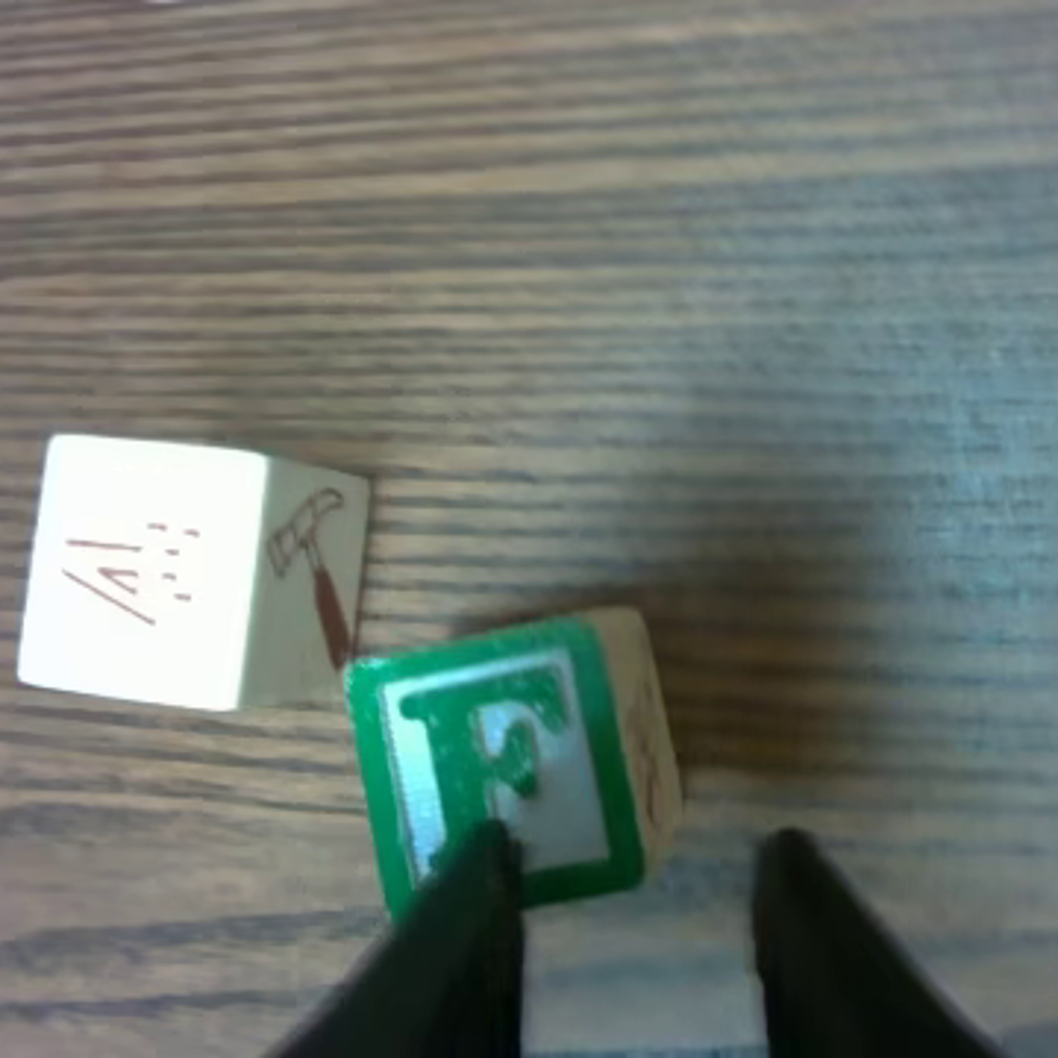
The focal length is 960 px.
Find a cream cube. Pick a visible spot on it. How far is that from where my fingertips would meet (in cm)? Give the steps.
Where the fingertips would meet: pixel (662, 874), depth ≈ 9.5 cm
Cream cube: pixel (198, 542), depth ≈ 11.1 cm
Ahead = object depth - fingertip depth = 11.1 - 9.5 = 1.6 cm
Right of the fingertips ≈ -5.4 cm
Down from the fingertips ≈ -3.3 cm
Total distance = √(ahead² + right² + down²) = √(1.6² + (-5.4)² + (-3.3)²) = 6.5 cm
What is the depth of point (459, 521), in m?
0.14
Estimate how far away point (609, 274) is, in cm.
13.8
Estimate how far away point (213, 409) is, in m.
0.15
